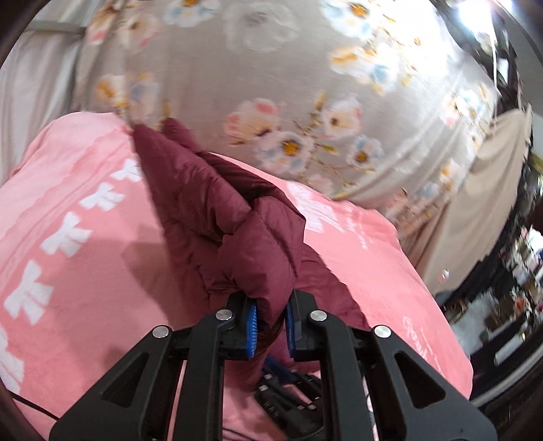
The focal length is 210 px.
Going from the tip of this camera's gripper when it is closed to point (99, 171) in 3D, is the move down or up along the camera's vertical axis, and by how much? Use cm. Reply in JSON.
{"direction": "up", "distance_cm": 17.3}

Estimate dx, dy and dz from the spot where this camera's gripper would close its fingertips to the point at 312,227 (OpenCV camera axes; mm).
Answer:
(130, -12, 526)

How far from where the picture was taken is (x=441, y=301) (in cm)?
95.7

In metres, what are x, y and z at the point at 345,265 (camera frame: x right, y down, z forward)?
(0.212, 0.130, 0.556)

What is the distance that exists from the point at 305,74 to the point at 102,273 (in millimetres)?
734

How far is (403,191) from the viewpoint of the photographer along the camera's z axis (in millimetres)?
856

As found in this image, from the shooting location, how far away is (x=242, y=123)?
65.2 centimetres

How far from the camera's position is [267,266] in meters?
0.088

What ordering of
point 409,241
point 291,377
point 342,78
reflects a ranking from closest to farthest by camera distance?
point 291,377 < point 342,78 < point 409,241

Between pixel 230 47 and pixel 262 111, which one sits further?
pixel 262 111

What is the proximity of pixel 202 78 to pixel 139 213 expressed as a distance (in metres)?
0.453

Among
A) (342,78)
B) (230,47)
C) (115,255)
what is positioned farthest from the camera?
(342,78)

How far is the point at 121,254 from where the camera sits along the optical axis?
299 millimetres

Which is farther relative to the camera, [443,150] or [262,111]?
[443,150]

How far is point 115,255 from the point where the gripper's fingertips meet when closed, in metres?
0.320

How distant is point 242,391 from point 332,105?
2.626ft

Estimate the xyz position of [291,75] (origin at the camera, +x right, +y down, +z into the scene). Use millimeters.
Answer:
(65, -456, 542)

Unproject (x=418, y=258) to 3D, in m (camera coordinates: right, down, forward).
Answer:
(0.795, 0.208, 0.911)

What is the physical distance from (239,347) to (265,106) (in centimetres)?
68.8

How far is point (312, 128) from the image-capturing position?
694 millimetres

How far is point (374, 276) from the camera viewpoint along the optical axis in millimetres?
566

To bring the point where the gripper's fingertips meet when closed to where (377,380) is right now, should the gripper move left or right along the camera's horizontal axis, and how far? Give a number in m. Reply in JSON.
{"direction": "right", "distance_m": 0.034}

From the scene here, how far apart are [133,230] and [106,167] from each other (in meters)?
0.278

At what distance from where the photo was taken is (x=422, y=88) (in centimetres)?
57.4

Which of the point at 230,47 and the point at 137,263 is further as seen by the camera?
the point at 230,47

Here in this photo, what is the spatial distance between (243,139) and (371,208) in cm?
67.4

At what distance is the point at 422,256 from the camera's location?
890 mm
